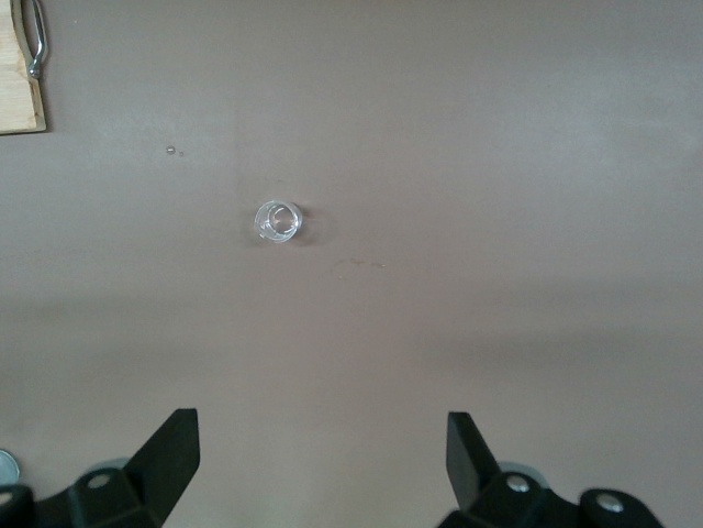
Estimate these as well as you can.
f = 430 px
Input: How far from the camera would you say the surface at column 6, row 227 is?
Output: Maybe 21.9 in.
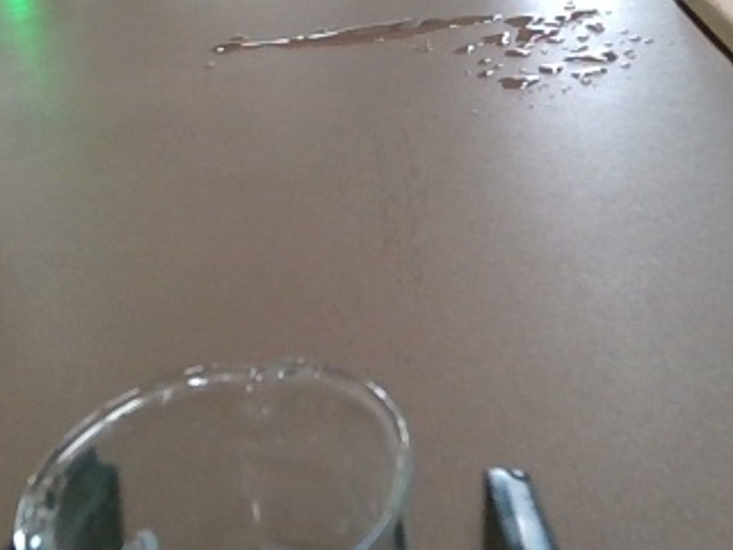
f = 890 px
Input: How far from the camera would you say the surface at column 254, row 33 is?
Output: Maybe 23.0 in.
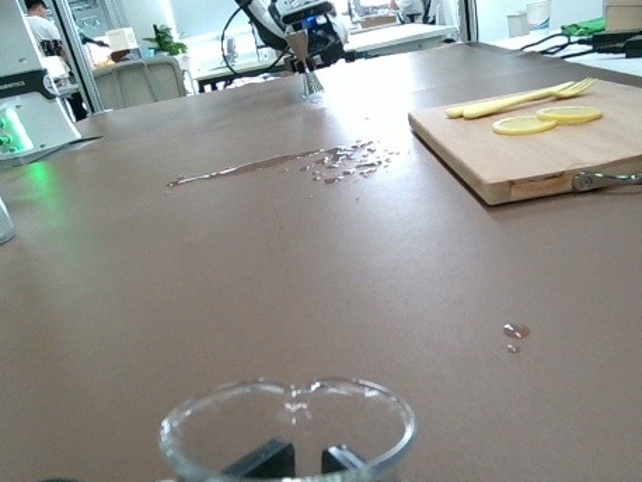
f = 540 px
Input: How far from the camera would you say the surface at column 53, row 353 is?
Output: Maybe 12.1 in.
